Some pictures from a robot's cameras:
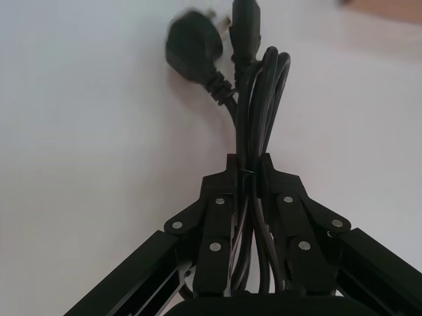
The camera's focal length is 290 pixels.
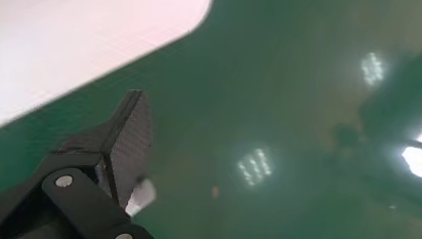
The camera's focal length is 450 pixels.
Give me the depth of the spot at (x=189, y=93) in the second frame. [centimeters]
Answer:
47.2 cm from the camera.
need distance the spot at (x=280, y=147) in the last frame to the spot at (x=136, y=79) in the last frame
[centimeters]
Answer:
My estimate is 22.0 cm.
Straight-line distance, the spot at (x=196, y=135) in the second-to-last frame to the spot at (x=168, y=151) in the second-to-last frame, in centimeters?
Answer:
Around 2.3 cm.
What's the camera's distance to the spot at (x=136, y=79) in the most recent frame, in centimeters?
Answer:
Estimated at 43.3 cm.
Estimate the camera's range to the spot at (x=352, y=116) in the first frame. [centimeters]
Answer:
Estimated at 21.1 cm.
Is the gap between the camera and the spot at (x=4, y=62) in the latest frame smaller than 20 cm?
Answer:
no
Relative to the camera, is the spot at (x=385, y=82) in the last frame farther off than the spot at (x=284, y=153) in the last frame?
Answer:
yes
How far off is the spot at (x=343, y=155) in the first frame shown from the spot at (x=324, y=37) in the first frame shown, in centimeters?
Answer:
Just about 8.9 cm.
